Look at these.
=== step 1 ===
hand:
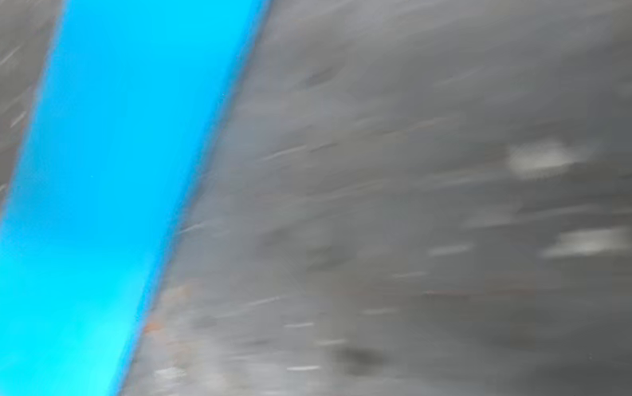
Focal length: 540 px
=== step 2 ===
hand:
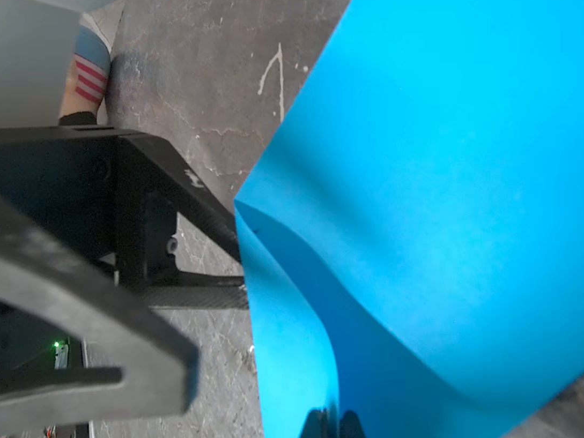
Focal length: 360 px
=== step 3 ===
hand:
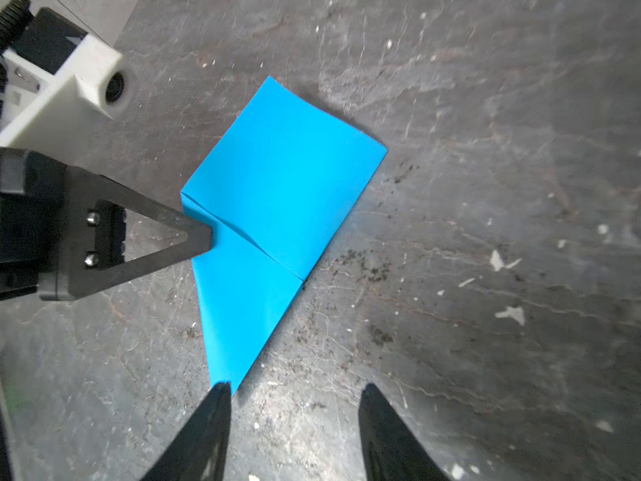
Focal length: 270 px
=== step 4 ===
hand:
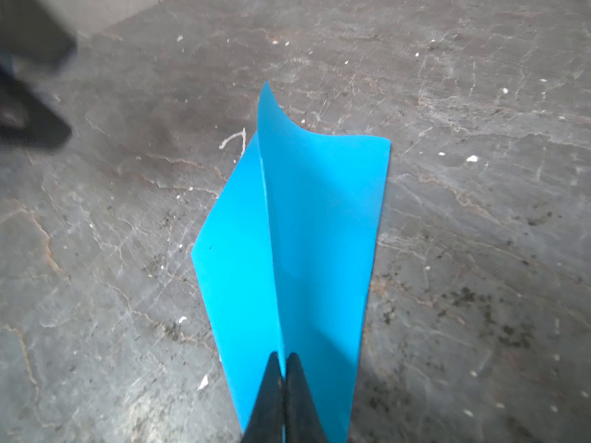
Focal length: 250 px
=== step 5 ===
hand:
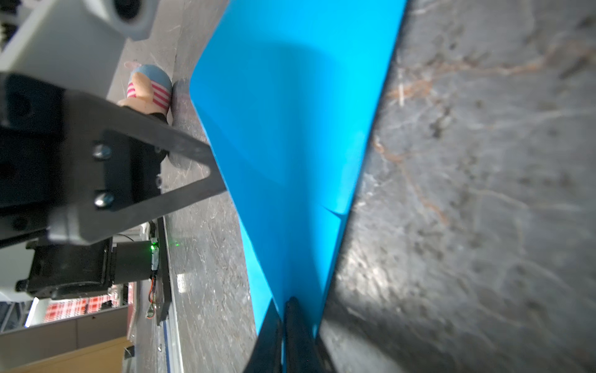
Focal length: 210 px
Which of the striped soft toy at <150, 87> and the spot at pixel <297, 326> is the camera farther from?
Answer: striped soft toy at <150, 87>
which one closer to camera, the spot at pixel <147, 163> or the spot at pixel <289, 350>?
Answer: spot at pixel <289, 350>
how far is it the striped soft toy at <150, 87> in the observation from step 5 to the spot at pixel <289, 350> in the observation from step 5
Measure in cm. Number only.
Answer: 44.5
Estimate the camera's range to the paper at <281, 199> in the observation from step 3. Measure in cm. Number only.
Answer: 17.9
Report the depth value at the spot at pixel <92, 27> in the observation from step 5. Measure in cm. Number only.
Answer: 10.7
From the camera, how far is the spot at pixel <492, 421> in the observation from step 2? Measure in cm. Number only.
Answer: 8.0
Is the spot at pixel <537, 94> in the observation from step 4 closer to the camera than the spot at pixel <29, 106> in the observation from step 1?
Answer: yes
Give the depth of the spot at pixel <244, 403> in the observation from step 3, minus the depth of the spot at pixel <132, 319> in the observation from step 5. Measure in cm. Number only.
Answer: -44.5
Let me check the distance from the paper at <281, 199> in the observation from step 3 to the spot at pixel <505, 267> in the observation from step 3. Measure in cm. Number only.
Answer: 12.9
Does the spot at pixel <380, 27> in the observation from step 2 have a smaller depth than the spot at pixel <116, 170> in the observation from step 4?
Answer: yes
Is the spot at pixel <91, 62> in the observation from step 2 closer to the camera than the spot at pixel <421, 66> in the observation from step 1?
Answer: no
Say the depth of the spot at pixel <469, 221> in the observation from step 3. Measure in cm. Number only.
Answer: 15.4
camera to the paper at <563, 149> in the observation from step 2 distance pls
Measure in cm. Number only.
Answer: 6.9
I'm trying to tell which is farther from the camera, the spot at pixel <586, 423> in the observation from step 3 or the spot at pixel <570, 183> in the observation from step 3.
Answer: spot at pixel <570, 183> in the observation from step 3
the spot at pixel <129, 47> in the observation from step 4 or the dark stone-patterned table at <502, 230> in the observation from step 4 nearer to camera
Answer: dark stone-patterned table at <502, 230> in the observation from step 4
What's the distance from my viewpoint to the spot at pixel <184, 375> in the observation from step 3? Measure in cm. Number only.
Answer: 19.7
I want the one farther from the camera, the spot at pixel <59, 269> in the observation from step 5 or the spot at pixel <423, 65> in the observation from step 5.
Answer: spot at pixel <59, 269> in the observation from step 5
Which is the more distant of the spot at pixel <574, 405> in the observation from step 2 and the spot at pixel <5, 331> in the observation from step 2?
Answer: spot at pixel <5, 331> in the observation from step 2
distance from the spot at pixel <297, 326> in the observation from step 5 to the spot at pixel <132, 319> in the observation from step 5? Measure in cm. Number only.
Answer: 78.2
